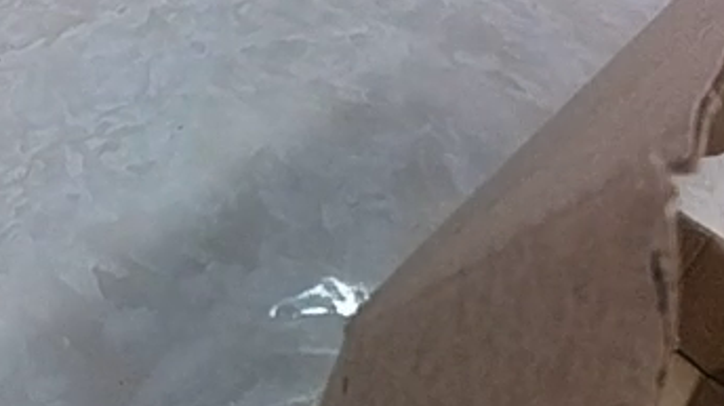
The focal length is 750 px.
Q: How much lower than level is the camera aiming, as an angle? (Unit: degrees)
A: About 46°
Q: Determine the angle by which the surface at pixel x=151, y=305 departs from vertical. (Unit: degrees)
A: About 90°
